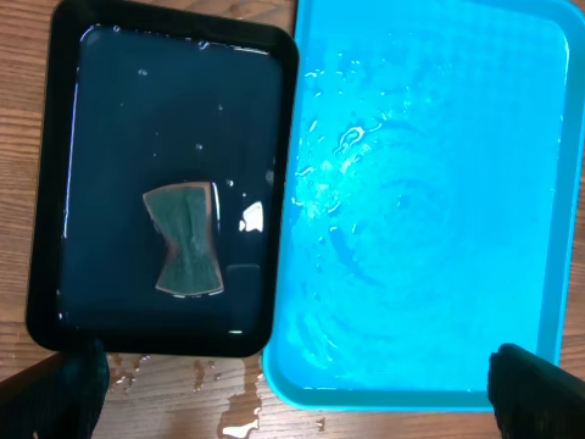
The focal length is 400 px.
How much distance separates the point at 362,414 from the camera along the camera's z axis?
1.248 feet

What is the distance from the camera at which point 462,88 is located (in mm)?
385

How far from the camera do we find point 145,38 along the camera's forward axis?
0.334m

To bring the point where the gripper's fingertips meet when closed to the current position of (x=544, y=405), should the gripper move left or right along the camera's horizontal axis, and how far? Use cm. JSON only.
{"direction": "right", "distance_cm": 4.8}

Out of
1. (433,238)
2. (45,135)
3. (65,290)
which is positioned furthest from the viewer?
(433,238)

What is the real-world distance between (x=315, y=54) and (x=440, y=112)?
134 millimetres

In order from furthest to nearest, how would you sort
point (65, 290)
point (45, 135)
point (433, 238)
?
point (433, 238), point (65, 290), point (45, 135)

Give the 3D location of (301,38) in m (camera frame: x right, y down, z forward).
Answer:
(0.008, -0.162, 0.354)

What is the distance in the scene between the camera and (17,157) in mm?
327

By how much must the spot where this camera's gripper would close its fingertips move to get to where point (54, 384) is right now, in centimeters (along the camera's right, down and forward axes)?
(-4.6, -0.3, -2.0)

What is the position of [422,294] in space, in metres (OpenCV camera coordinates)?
(0.127, 0.074, 0.385)

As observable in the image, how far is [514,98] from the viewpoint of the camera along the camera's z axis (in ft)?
1.295

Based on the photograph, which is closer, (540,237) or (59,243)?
(59,243)

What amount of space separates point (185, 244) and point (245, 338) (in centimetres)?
10.0

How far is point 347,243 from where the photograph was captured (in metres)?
0.371

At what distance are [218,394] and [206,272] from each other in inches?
4.70

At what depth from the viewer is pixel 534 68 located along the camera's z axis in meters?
0.397

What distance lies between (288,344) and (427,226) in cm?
17.5

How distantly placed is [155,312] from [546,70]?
451mm

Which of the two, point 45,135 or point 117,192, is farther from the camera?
point 117,192

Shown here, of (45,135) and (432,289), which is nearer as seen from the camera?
(45,135)

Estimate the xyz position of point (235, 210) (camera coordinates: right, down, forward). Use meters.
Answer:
(-0.050, -0.008, 0.351)

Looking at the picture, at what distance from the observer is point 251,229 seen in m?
0.355

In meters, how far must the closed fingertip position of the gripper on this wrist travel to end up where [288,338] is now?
0.281

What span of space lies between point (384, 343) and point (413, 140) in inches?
7.77

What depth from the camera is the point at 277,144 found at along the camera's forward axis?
35.4 centimetres

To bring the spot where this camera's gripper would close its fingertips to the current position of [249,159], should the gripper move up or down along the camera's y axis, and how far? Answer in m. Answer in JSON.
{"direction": "up", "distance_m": 0.087}
